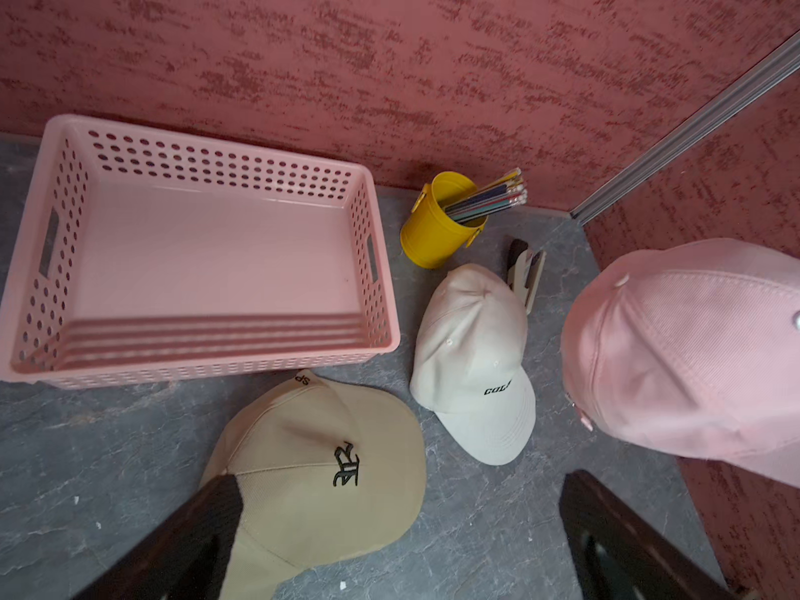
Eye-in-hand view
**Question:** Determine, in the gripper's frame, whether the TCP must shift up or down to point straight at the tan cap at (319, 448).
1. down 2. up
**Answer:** 1. down

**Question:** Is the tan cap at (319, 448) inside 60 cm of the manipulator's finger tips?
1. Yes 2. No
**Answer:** 1. Yes

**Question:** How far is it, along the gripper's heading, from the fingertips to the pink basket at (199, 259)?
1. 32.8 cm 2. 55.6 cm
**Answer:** 1. 32.8 cm

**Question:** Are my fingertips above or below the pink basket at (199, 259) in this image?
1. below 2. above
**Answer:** 1. below

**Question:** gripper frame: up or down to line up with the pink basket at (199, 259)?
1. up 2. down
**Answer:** 2. down

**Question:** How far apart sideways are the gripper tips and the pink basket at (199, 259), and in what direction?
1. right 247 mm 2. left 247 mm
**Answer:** 2. left 247 mm

